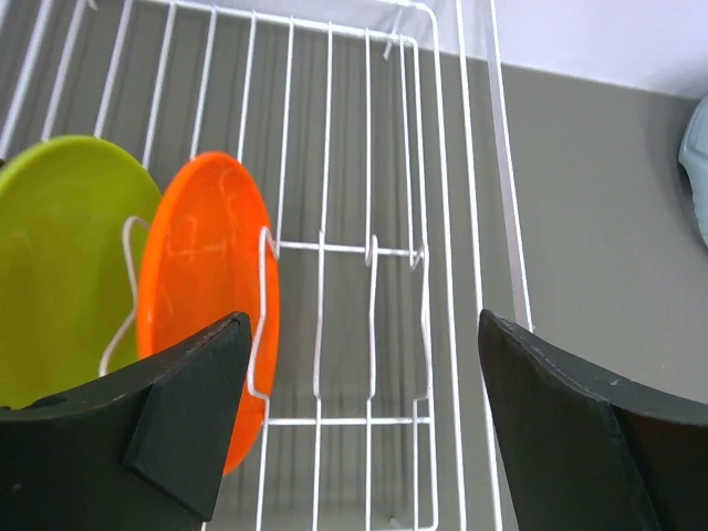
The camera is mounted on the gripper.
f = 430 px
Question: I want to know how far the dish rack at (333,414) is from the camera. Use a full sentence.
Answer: In this image, the depth of the dish rack is roughly 11.0 in.

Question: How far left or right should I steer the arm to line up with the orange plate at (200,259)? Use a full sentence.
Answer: The side-to-side move that centers the gripper on the orange plate at (200,259) is 2.7 in to the left.

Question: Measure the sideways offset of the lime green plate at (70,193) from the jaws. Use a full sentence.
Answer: The TCP must translate sideways to align with the lime green plate at (70,193), by 4.7 in to the left.

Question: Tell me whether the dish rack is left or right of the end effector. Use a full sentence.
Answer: The side of the gripper that the dish rack is on is the left.

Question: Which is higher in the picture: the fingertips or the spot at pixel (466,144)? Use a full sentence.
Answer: The spot at pixel (466,144) is higher in the picture.

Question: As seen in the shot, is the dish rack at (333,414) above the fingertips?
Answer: No.

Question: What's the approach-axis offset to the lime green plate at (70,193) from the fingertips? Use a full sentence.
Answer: For the fingertips to be even with the lime green plate at (70,193), the arm must advance 2.1 in.

